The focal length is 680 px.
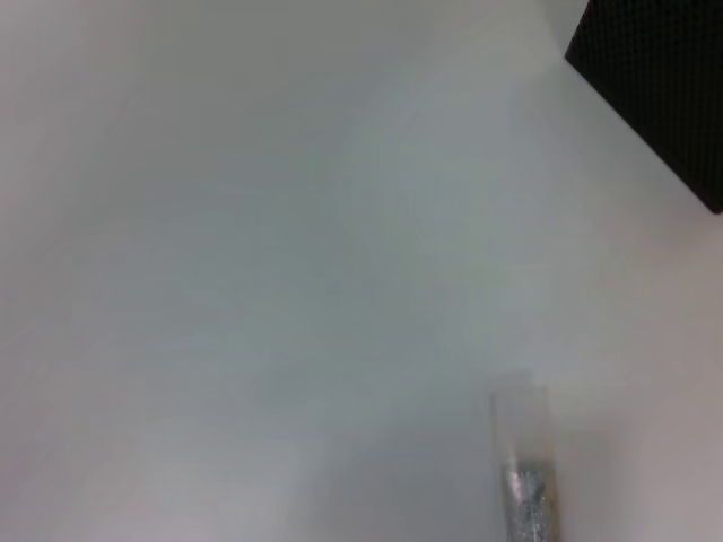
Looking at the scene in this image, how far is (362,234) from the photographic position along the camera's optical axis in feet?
0.702

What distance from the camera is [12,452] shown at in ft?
0.660

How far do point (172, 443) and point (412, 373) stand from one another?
0.240 feet

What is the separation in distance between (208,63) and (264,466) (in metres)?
0.132

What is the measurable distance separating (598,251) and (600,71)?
56 millimetres

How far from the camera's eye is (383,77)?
22.6 cm

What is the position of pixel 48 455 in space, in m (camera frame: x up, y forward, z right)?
(-0.053, 0.201, -0.093)

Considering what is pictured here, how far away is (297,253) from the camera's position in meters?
0.213

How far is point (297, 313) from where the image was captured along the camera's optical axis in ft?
0.684

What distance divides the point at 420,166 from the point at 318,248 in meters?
0.042

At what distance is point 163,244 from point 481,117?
10.9 centimetres

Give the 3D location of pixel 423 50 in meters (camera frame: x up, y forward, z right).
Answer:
(0.074, 0.228, 0.018)

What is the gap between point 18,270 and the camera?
0.214 m

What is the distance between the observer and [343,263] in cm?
21.2

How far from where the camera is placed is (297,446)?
0.199 m

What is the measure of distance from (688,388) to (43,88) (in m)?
0.223

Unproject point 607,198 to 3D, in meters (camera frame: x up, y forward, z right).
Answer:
(0.023, 0.214, 0.074)

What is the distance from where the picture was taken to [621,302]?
20.7cm
